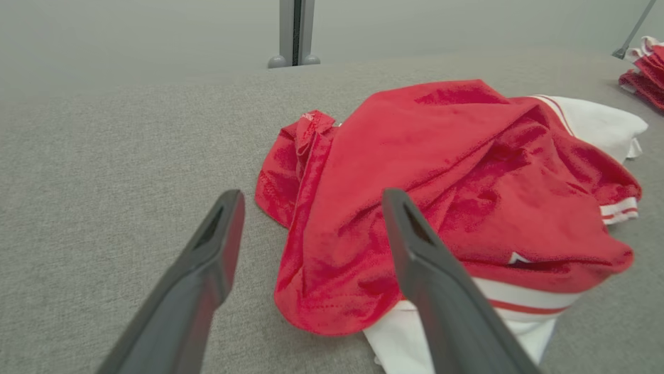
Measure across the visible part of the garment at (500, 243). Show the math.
Actual size ≈ 20.3 cm
Endpoints: (267, 214), (633, 260)
Size in the image = √((633 − 267)² + (260 − 214)²) = 369 px
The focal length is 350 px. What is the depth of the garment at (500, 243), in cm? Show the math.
Depth = focal length × actual size ÷ size in the image = 350 × 20.3 ÷ 369 = 19.3 cm
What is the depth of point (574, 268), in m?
0.161
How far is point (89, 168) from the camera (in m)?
0.259
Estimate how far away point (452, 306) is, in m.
0.069
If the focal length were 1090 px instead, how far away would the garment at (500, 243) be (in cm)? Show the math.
Depth = focal length × actual size ÷ size in the image = 1090 × 20.3 ÷ 369 = 60.0 cm
